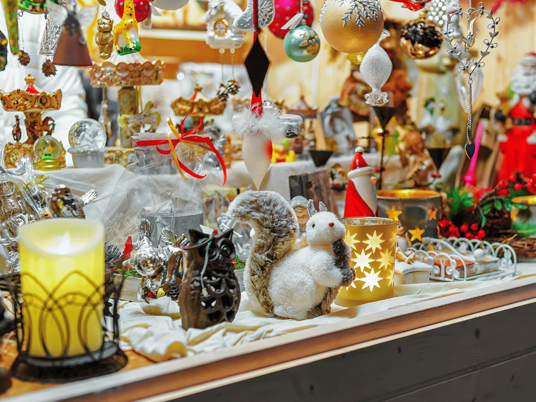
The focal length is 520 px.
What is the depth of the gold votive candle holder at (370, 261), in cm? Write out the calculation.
Opposite edges: (369, 216), (363, 303)
Physical size ≈ 16.6 cm
Size in pixels = √((369 − 363)² + (303 − 216)²) = 87 px
Depth = focal length × physical size / size in pixels = 520 × 16.6 / 87 = 99.2 cm
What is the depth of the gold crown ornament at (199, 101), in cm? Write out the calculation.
Opposite edges: (171, 103), (226, 105)
Physical size ≈ 18.6 cm
Size in pixels = √((226 − 171)² + (105 − 103)²) = 55 px
Depth = focal length × physical size / size in pixels = 520 × 18.6 / 55 = 175.9 cm
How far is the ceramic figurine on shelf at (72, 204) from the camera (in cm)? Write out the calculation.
Opposite edges: (48, 197), (95, 197)
Physical size ≈ 7.7 cm
Size in pixels = 95 − 48 = 47 px
Depth = focal length × physical size / size in pixels = 520 × 7.7 / 47 = 85.2 cm
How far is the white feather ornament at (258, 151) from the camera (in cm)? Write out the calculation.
Opposite edges: (234, 115), (259, 188)
Physical size ≈ 15.0 cm
Size in pixels = √((259 − 234)² + (188 − 115)²) = 77 px
Depth = focal length × physical size / size in pixels = 520 × 15.0 / 77 = 101.3 cm
